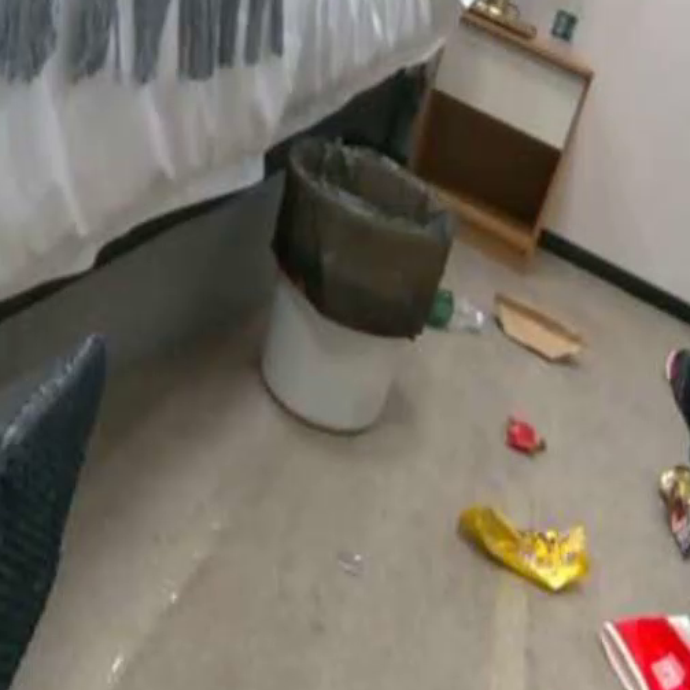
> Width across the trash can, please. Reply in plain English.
Something like 8 inches.
